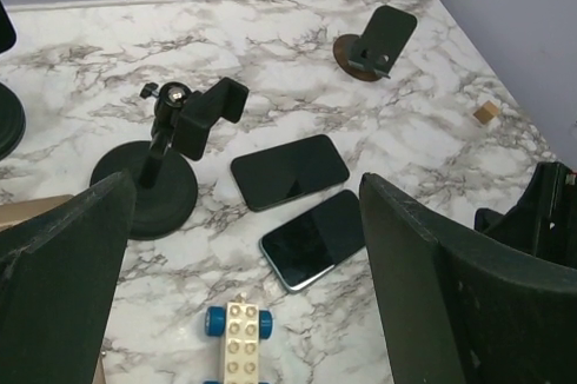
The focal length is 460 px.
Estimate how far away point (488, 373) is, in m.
0.069
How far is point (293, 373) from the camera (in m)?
0.448
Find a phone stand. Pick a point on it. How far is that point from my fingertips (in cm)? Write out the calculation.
Where the fingertips would meet: at (245, 185), depth ≈ 14.9 cm
Phone stand: at (365, 55), depth ≈ 68.5 cm
Ahead = object depth - fingertip depth = 68.5 - 14.9 = 53.6 cm
Right of the fingertips ≈ 15.5 cm
Down from the fingertips ≈ -12.4 cm
Distance = √(ahead² + right² + down²) = √(53.6² + 15.5² + (-12.4)²) = 57.2 cm
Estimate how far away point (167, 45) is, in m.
0.620
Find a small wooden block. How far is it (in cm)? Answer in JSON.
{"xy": [489, 110], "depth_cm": 74.3}
